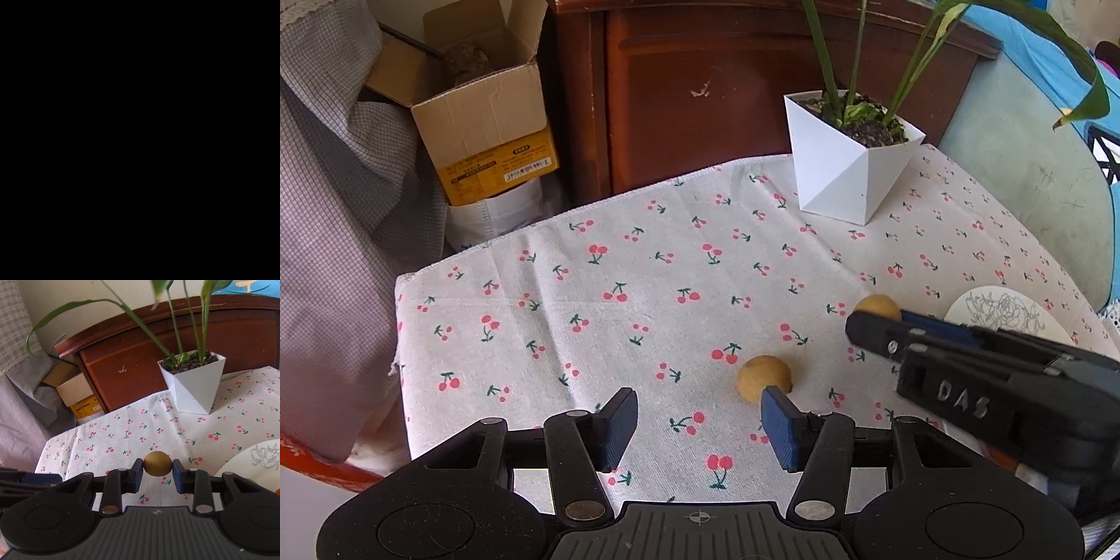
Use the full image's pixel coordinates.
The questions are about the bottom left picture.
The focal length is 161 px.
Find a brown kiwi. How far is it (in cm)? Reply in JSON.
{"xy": [157, 463], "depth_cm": 13.5}
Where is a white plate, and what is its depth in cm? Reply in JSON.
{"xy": [266, 454], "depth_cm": 14.7}
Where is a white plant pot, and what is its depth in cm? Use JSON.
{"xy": [193, 383], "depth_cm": 20.7}
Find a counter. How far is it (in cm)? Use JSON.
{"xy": [255, 409], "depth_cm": 22.2}
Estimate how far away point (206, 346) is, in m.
0.267
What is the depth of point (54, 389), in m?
0.399
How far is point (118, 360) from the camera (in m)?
0.258
